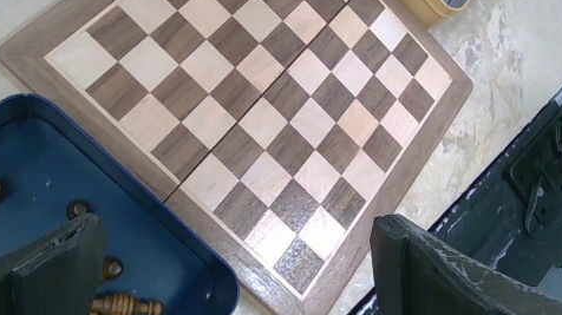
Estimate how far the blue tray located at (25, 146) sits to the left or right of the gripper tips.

Left: 15.2 centimetres

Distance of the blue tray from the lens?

32.9 centimetres

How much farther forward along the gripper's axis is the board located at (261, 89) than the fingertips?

20.8 centimetres

